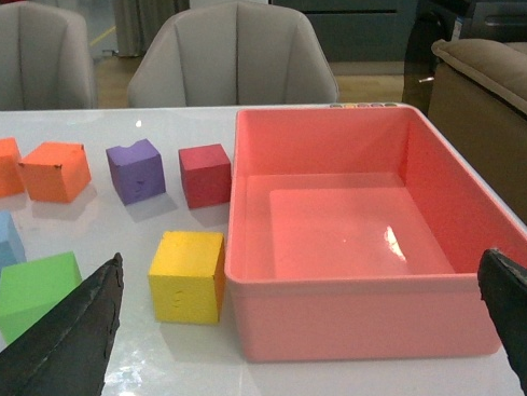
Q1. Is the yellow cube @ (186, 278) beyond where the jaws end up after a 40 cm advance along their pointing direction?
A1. no

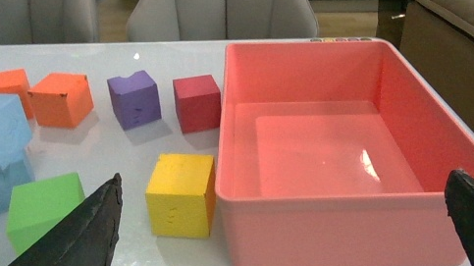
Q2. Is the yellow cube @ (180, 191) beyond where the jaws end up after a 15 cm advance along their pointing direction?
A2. yes

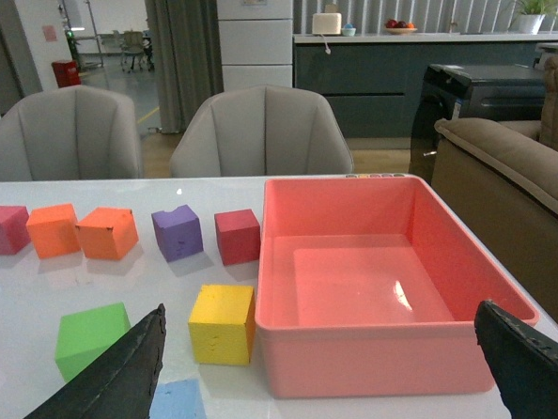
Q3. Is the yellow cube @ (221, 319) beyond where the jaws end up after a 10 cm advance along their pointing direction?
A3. yes

